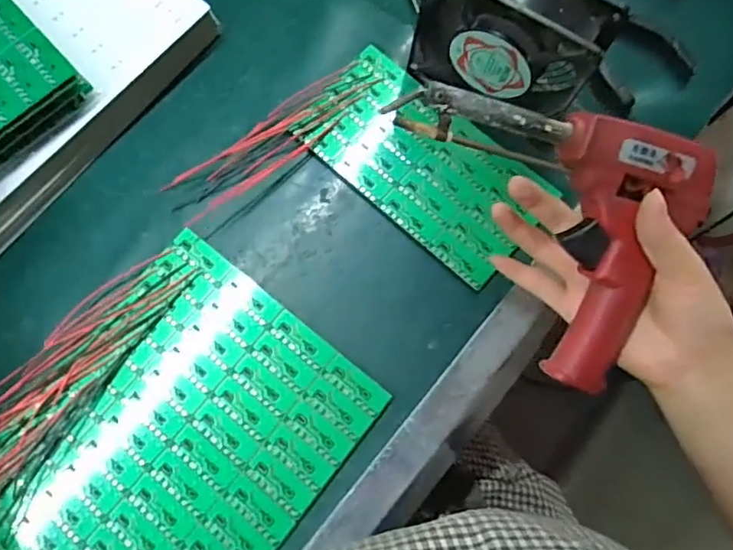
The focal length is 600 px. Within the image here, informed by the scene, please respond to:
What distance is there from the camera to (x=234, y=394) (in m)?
0.406

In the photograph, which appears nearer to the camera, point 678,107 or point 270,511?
point 270,511

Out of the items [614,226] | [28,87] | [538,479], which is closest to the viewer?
[614,226]

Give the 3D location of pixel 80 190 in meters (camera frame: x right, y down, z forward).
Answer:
(-0.215, -0.063, 0.429)

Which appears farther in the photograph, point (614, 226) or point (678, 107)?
point (678, 107)

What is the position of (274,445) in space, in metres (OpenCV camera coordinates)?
(-0.062, 0.113, 0.399)

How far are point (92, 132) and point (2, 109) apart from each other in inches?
2.51

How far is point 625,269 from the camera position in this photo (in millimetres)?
344

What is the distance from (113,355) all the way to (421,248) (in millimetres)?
232

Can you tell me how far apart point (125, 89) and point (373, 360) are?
0.269 m

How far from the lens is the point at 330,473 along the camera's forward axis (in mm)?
398

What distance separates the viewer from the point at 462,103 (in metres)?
0.302

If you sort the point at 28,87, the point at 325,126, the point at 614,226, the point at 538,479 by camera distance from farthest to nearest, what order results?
the point at 538,479 > the point at 325,126 > the point at 28,87 > the point at 614,226

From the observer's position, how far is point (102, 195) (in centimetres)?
43.2

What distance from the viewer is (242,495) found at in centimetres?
39.0

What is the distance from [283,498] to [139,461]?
3.87 inches

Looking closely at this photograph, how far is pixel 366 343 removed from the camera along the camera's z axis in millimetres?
427

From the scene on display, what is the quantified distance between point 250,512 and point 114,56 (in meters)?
0.339

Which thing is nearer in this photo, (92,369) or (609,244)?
(609,244)

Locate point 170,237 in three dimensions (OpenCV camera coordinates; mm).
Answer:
(-147, -28, 434)

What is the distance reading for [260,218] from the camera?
441 millimetres

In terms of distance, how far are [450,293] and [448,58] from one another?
169 mm

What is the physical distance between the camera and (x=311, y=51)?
48.3 centimetres
